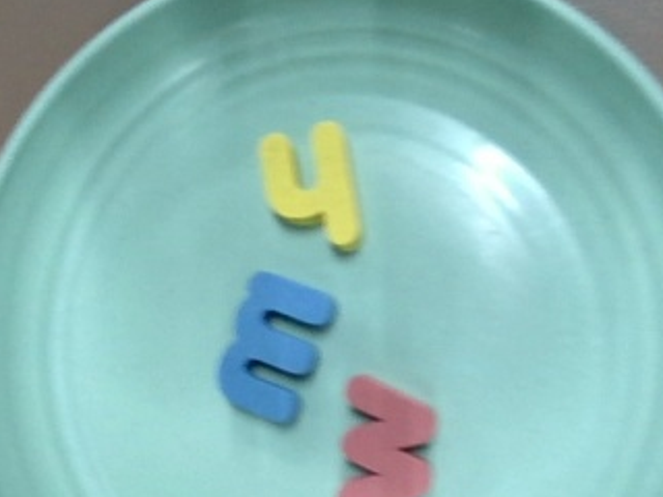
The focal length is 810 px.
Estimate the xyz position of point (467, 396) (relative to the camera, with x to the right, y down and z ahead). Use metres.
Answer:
(0.035, 0.039, 0.207)

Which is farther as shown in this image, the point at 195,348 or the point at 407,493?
the point at 195,348

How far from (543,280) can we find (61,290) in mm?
134

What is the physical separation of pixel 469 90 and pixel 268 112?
0.180 feet

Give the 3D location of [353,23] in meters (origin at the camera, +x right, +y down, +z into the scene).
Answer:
(0.006, -0.058, 0.217)

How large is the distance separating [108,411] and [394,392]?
8.2 centimetres

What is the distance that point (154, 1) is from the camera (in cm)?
21.2

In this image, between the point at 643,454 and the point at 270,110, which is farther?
the point at 270,110

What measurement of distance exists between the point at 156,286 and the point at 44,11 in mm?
95

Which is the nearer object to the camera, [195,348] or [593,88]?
[593,88]

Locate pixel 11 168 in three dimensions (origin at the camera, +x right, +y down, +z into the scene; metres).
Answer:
(-0.086, -0.021, 0.218)

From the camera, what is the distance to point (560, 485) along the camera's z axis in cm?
19.8

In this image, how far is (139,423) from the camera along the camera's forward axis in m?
0.223

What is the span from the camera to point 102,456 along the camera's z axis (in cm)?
22.2

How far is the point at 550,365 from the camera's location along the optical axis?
0.668 feet

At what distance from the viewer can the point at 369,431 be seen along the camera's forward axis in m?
0.204

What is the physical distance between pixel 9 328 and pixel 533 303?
144 mm

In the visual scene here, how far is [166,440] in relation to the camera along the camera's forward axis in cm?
22.1

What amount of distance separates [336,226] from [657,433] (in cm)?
9.6

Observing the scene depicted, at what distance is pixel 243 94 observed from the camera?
227mm

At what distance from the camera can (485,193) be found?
0.213m
